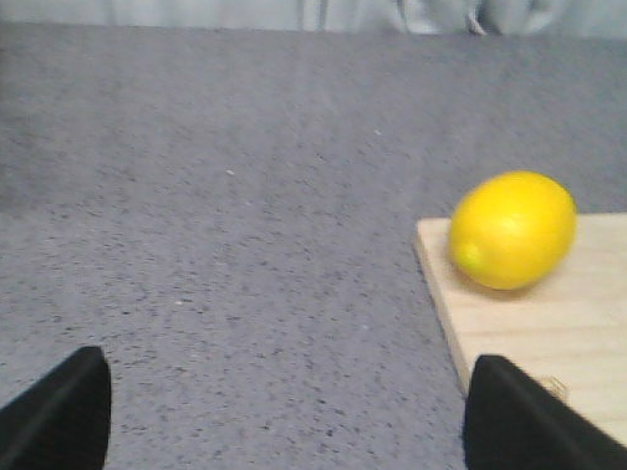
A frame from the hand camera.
**Question:** Pixel (x=214, y=40) is how far from the camera?
**Answer:** About 24.5 inches.

**Question:** Which one is farther, camera-wise: pixel (x=336, y=348) or pixel (x=40, y=62)?
**Answer:** Pixel (x=40, y=62) is the farther one.

**Question:** What is the distance between the camera and pixel (x=263, y=396)?
**Answer:** Roughly 13.3 inches from the viewpoint.

**Question:** depth of pixel (x=132, y=69)
**Answer:** Approximately 22.4 inches.

**Question:** Tell me how far it is between pixel (x=132, y=69) and pixel (x=214, y=40).
**Answer:** 3.9 inches or so.

**Question:** What depth does the camera see pixel (x=97, y=57) at?
**Answer:** It's 22.8 inches away.

**Question:** Find the depth of pixel (x=552, y=139).
**Answer:** Pixel (x=552, y=139) sits about 21.3 inches away.

